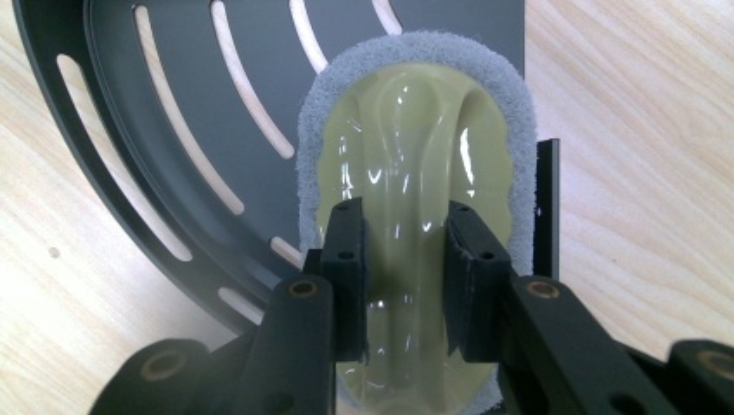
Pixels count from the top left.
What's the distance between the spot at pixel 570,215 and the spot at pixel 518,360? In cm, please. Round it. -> 15
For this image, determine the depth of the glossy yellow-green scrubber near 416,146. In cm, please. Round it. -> 10
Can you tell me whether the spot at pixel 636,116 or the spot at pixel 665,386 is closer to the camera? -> spot at pixel 665,386
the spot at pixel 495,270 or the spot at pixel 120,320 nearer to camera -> spot at pixel 495,270
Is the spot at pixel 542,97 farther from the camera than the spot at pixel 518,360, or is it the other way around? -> spot at pixel 542,97
